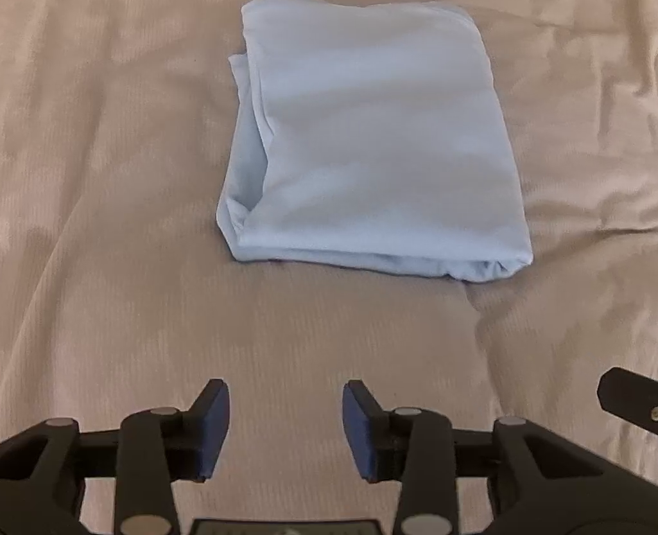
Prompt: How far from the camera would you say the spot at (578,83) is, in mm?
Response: 448 mm.

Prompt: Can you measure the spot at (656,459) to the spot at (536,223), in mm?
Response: Straight line: 228 mm.

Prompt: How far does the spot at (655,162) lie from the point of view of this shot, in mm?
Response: About 425 mm from the camera.

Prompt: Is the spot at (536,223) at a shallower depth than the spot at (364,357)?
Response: no

